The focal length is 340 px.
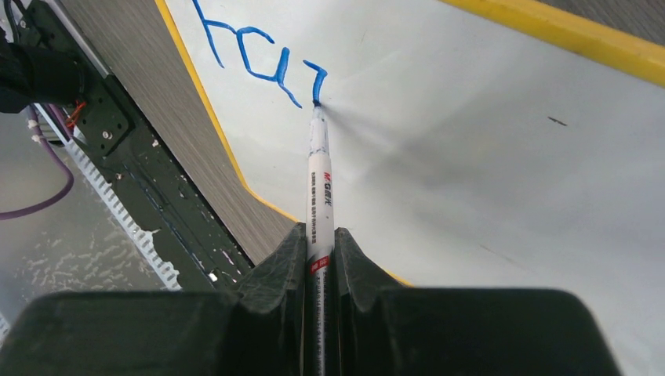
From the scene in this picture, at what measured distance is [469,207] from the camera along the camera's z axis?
0.532ft

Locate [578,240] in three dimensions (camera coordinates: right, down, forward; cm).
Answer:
(10.2, 2.0, 13.6)

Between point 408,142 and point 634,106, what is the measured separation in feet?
0.25

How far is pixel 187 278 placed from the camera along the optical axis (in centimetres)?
43.4

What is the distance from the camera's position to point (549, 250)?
153mm

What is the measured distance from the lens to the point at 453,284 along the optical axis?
25.7cm

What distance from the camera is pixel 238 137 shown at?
25.0cm

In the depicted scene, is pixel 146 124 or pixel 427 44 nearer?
pixel 427 44

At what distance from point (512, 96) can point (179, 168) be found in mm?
389

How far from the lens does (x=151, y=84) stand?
1.302 feet

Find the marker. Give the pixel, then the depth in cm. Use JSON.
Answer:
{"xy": [320, 197], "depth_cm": 12.9}

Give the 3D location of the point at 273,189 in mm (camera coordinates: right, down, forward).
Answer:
(-51, -2, 317)

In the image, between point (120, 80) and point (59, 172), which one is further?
point (59, 172)

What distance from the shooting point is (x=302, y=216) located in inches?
13.46

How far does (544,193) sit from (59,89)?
18.98 inches

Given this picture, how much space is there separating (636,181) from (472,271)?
0.13 metres

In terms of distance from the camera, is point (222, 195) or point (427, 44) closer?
point (427, 44)

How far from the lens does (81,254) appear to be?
0.48 m
